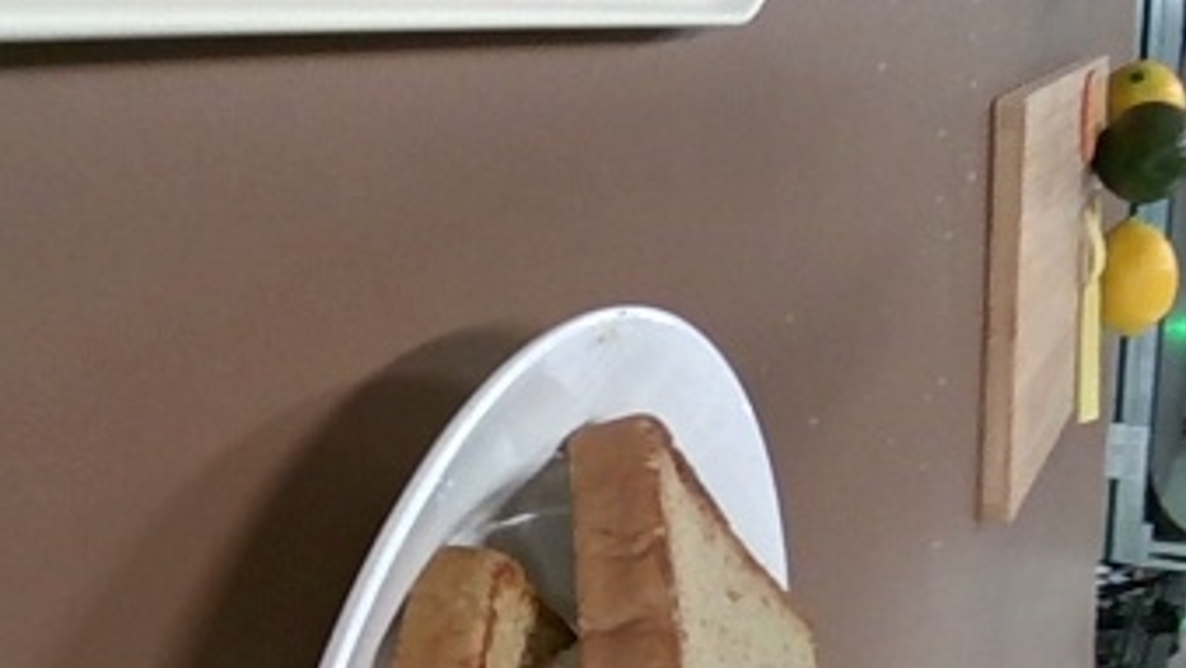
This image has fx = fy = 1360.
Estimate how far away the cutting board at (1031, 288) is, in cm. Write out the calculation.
Physical size ≈ 25.7 cm
Edge pixels: (1010, 518), (1052, 76)
Size in the image = sqrt((1052 - 1010)^2 + (518 - 76)^2) = 444 px
Distance from the camera = focal length * physical size / size in the image = 1360 * 25.7 / 444 = 78.7 cm
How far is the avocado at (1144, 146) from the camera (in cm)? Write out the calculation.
Physical size ≈ 6.2 cm
Edge pixels: (1116, 118), (1180, 183)
Size in the image = sqrt((1180 - 1116)^2 + (183 - 118)^2) = 91 px
Distance from the camera = focal length * physical size / size in the image = 1360 * 6.2 / 91 = 92.7 cm
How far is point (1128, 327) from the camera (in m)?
1.058
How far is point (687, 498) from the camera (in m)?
0.262
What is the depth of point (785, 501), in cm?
44.9
